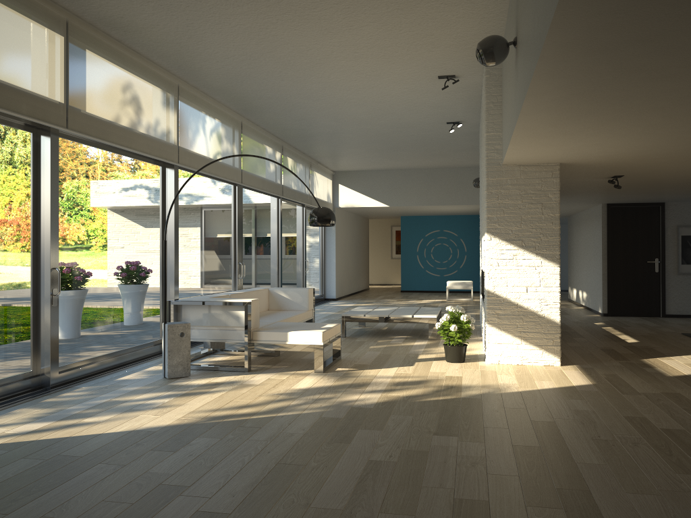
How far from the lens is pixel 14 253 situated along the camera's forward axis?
4594 millimetres

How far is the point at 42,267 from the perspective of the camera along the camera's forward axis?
4.81 m

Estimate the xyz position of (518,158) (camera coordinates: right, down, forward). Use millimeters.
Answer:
(1591, -850, 5501)

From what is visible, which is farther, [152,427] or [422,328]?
[422,328]

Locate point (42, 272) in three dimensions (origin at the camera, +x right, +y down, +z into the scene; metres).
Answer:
(-2.44, 0.17, 4.81)

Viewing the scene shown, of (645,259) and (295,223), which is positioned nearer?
(645,259)

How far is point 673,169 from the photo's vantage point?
6229 millimetres

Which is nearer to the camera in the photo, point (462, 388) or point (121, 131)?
point (462, 388)

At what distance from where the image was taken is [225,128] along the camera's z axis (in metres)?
7.95

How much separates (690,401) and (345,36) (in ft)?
13.4

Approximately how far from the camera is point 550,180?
576 cm

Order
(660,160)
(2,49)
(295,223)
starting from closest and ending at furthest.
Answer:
1. (2,49)
2. (660,160)
3. (295,223)

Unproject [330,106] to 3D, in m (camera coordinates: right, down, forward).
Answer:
(-0.20, -1.93, 7.94)

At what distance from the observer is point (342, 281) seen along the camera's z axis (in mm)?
14840

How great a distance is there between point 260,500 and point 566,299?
12903mm

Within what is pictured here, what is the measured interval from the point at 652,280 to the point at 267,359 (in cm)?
729

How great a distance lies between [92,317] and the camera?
5386 millimetres

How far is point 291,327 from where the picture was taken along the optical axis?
19.1ft

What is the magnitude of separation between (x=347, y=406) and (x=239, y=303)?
1718mm

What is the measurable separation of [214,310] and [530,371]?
2.98 metres

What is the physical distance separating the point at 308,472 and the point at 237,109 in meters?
6.11

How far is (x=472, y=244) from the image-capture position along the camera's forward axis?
1681 centimetres

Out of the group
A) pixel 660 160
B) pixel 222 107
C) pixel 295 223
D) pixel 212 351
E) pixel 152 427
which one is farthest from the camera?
pixel 295 223
